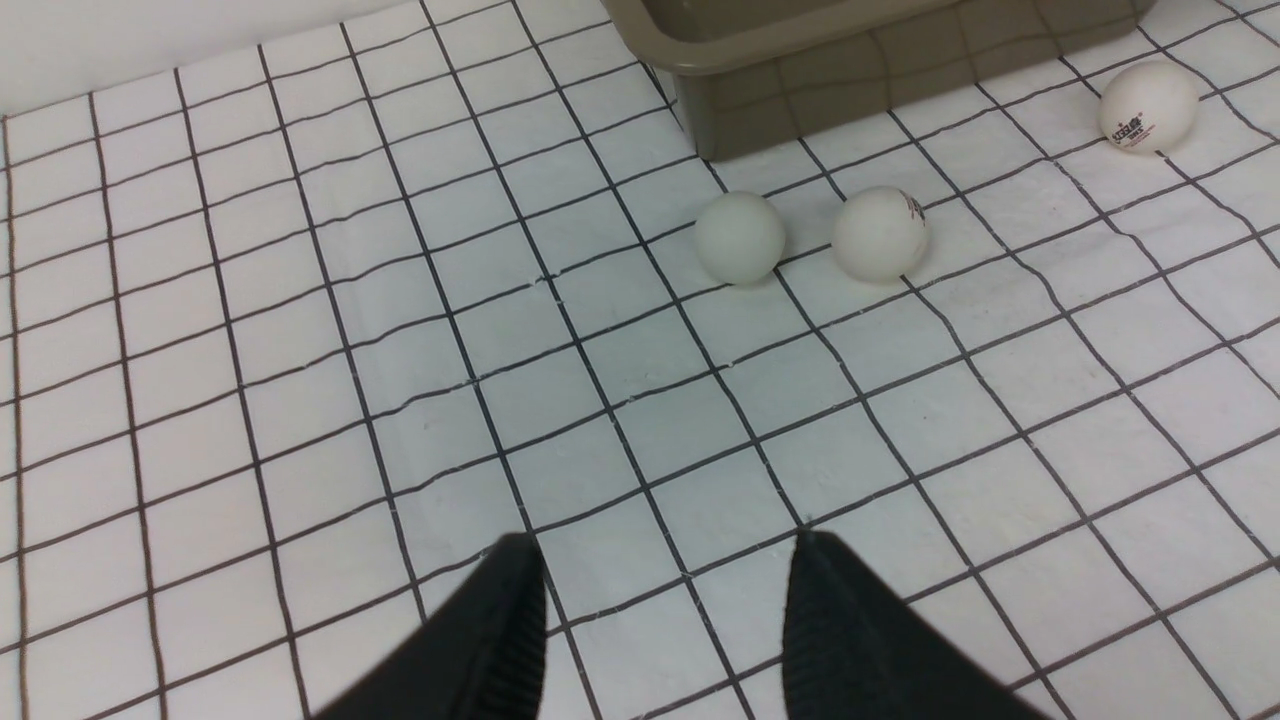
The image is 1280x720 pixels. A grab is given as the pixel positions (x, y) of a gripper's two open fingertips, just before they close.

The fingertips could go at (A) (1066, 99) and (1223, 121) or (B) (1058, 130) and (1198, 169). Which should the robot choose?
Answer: A

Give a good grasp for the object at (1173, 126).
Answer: [[1077, 95], [1212, 137]]

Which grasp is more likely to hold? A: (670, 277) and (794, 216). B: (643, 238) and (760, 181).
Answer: A

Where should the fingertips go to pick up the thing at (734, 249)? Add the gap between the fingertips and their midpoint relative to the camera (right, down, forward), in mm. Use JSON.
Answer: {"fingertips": [[672, 253], [808, 253]], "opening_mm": 62, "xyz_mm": [44, -54, 410]}

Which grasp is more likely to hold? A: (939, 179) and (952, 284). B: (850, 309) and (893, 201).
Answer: B

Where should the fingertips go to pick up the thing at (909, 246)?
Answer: [[801, 241], [954, 268]]

